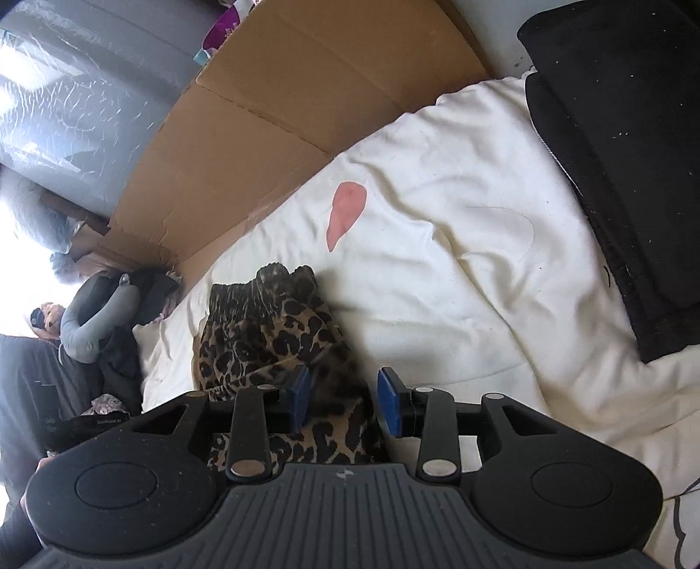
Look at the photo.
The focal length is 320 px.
Determine the additional camera distance of the spot at (168, 317) over the spot at (303, 118). In centimeters, please.

About 28.4 cm.

please estimate depth for the spot at (569, 219)
In centimeters, please.

16.5 cm.

The spot at (338, 247) is how far from the camera? In centimeters, please.

31.8 cm or so.

Less than 9 cm between the lens and the spot at (365, 27)? Answer yes or no.

no

Report the depth value at the spot at (192, 89). In centimeters, please.

I'd say 27.9 cm.

Estimate depth: the spot at (391, 140). In centimeters, please.

Looks like 30.4 cm.

what is distance between the spot at (303, 118) and the spot at (391, 140)
In centimeters, please.

It's about 11.2 cm.

how far is it the spot at (338, 247) to the spot at (168, 317)
In centimeters, please.

~49.6 cm

